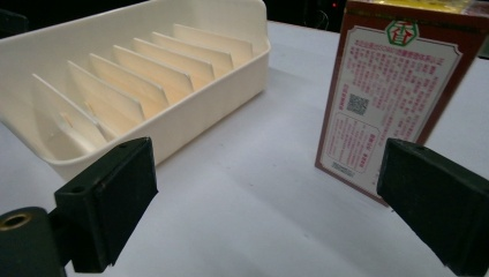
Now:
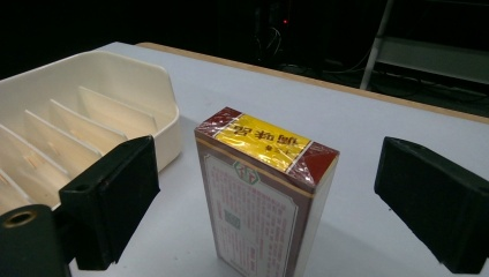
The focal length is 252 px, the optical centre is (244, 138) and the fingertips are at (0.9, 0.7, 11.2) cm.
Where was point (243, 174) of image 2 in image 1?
[397, 35]
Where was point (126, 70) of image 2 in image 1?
[219, 7]
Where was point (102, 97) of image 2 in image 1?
[197, 31]
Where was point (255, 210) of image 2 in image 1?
[396, 80]
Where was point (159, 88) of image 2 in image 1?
[253, 22]
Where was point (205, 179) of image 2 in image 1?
[339, 61]
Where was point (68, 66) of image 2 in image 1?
[168, 2]
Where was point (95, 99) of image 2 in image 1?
[189, 34]
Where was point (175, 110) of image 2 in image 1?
[267, 43]
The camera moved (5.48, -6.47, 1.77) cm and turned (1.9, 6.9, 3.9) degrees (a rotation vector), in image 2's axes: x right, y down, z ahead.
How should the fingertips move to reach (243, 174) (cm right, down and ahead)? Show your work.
Match in image 1: (397, 35)
Lens distortion: small
With the camera's turn undone = (397, 35) rotated by (-1.9, -6.9, -3.9) degrees = (350, 42)
Parallax in y = 42 − 174 = -132 px
Pixels from centre = 42 − 138 = -96 px
Depth = (focal length × move down − pixels from centre × move ahead) ÷ parallax = (252 × (-6.47) − (-96) × 1.77) ÷ (-132) = (-1630.44 − (-169.92)) ÷ (-132) = -1460.52 ÷ (-132) = 11.1 cm
Right of the camera = (x − centre x) × depth ÷ focal length = (243 − 244) × 11.1 ÷ 252 = 0.0 cm
Down from the camera = (y − centre y) × depth ÷ focal length = (174 − 138) × 11.1 ÷ 252 = 1.6 cm
Offset = (right, down, depth) − fingertips = (0.0, 1.6, 11.1) − (0.9, 0.7, 11.2) = (-0.9, 0.9, -0.1) cm
If I closed now, would that point be between the fingertips? yes
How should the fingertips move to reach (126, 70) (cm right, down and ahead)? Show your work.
Match in image 1: (219, 7)
Lens distortion: small
With the camera's turn undone = (219, 7) rotated by (-1.9, -6.9, -3.9) degrees = (180, 18)
Parallax in x = 180 − 126 = 54 px
Pixels from centre = 180 − 244 = -64 px
Depth = (focal length × move right − pixels from centre × move ahead) ÷ parallax = (252 × 5.48 − (-64) × 1.77) ÷ 54 = (1380.96 − (-113.28)) ÷ 54 = 1494.24 ÷ 54 = 27.7 cm
Right of the camera = (x − centre x) × depth ÷ focal length = (126 − 244) × 27.7 ÷ 252 = -13.0 cm
Down from the camera = (y − centre y) × depth ÷ focal length = (70 − 138) × 27.7 ÷ 252 = -7.5 cm
Offset = (right, down, depth) − fingertips = (-13.0, -7.5, 27.7) − (0.9, 0.7, 11.2) = (-13.9, -8.2, 16.5) cm
If I closed now, would that point be between the fingertips? no
